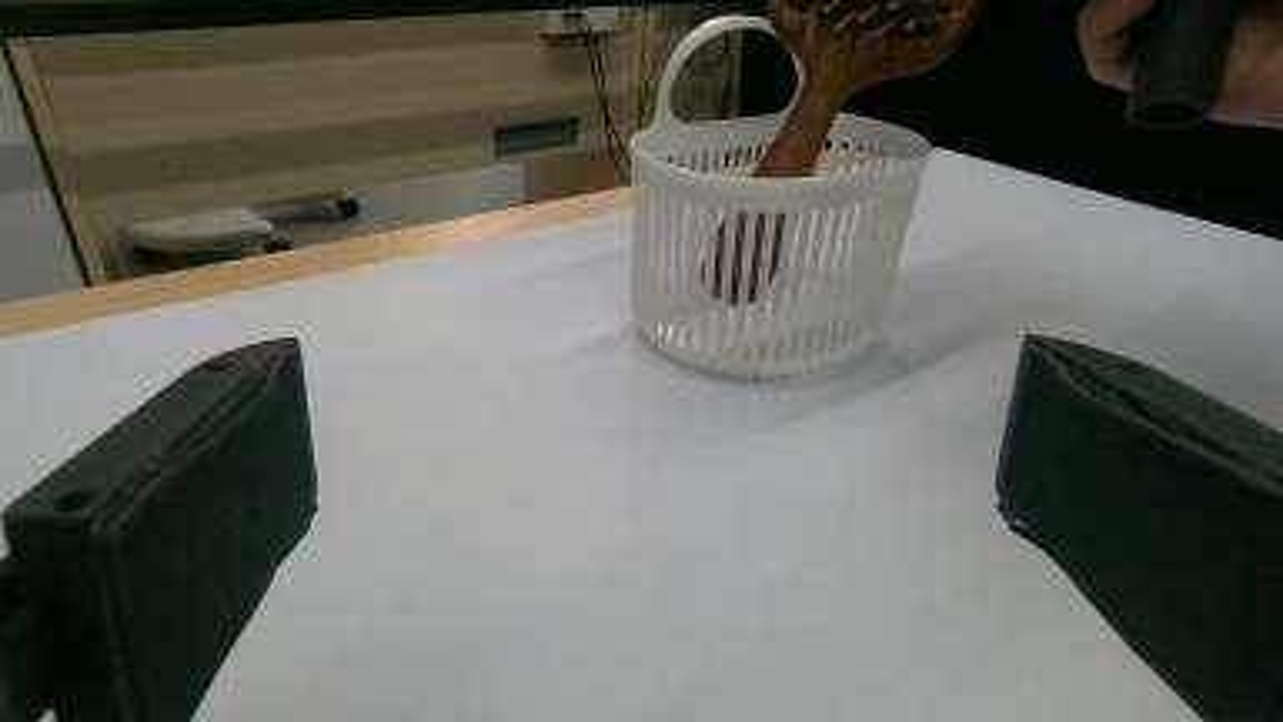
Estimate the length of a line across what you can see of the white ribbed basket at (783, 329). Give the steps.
Actual size ≈ 12.1 cm
Edge pixels: (632, 168), (904, 238)
Size in pixels = √((904 - 632)² + (238 - 168)²) = 281 px
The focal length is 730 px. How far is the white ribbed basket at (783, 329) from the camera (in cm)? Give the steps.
Depth = focal length × actual size / size in pixels = 730 × 12.1 / 281 = 31.4 cm
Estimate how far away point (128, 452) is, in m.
0.07
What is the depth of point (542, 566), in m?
0.23
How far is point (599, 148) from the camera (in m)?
1.71
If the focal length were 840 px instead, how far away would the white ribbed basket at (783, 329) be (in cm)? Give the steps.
Depth = focal length × actual size / size in pixels = 840 × 12.1 / 281 = 36.2 cm
